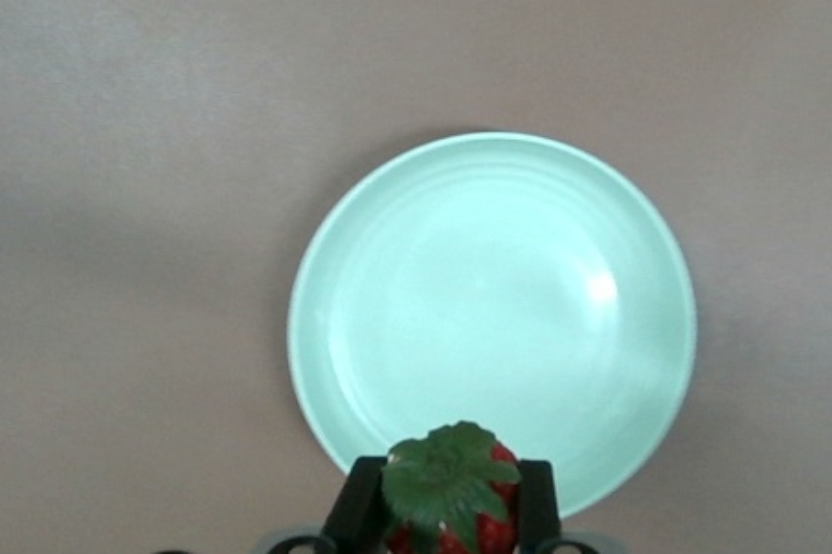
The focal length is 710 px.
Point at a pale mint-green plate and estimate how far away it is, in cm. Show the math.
Pixel: (496, 281)
Opposite edges: (298, 273), (692, 355)
Apparent size = √((692 − 298)² + (355 − 273)²) = 402 px
Real size ≈ 19.9 cm
Depth = focal length × real size ÷ apparent size = 710 × 19.9 ÷ 402 = 35.1 cm
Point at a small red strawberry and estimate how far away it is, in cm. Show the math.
Pixel: (450, 479)
Opposite edges: (388, 505), (515, 505)
Apparent size = 515 − 388 = 127 px
Real size ≈ 2.5 cm
Depth = focal length × real size ÷ apparent size = 710 × 2.5 ÷ 127 = 14.0 cm
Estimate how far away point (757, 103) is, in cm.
37.6
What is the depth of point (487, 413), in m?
0.373
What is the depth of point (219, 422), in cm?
36.3
